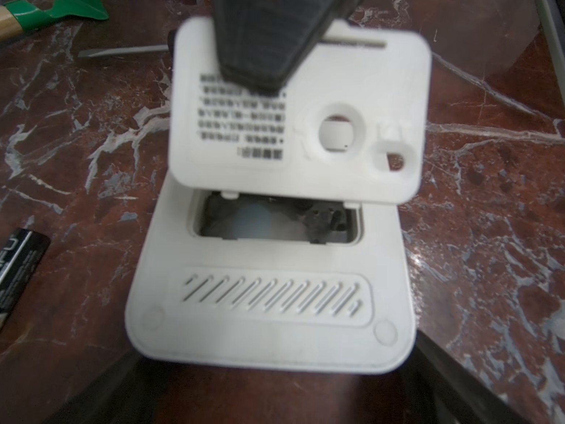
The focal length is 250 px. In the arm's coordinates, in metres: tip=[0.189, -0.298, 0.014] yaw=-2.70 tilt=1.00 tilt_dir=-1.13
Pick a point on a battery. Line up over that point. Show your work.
Battery: at (20, 247)
Going straight down, the gripper lands at: (283, 342)
Offset right in the picture: about -0.118 m
Offset up in the picture: about 0.036 m
Picture right, in the arm's axes = (cos(yaw), sin(yaw)) = (cos(-2.70), sin(-2.70)) = (-0.904, -0.427)
Picture up, in the arm's axes = (-sin(yaw), cos(yaw)) = (0.427, -0.904)
Move = offset right * picture right + offset up * picture up = -0.118 * (-0.904, -0.427) + 0.036 * (0.427, -0.904) = (0.122, 0.018) m
New position = tip + move = (0.189, -0.298) + (0.122, 0.018) = (0.311, -0.280) m
Distance to move = sqrt(0.122^2 + 0.018^2) = 0.123 m
Lined up before moving (within 0.02 m)? 0.123 >= 0.02, so no
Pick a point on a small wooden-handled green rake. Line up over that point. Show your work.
Small wooden-handled green rake: at (15, 18)
Going straight down, the gripper lands at: (283, 342)
Offset right in the picture: about -0.210 m
Offset up in the picture: about 0.213 m
Picture right, in the arm's axes = (cos(yaw), sin(yaw)) = (cos(-2.70), sin(-2.70)) = (-0.904, -0.427)
Picture up, in the arm's axes = (-sin(yaw), cos(yaw)) = (0.427, -0.904)
Move = offset right * picture right + offset up * picture up = -0.210 * (-0.904, -0.427) + 0.213 * (0.427, -0.904) = (0.281, -0.103) m
New position = tip + move = (0.189, -0.298) + (0.281, -0.103) = (0.470, -0.401) m
Distance to move = sqrt(0.281^2 + (-0.103)^2) = 0.299 m
Lined up before moving (within 0.02 m)? 0.299 >= 0.02, so no
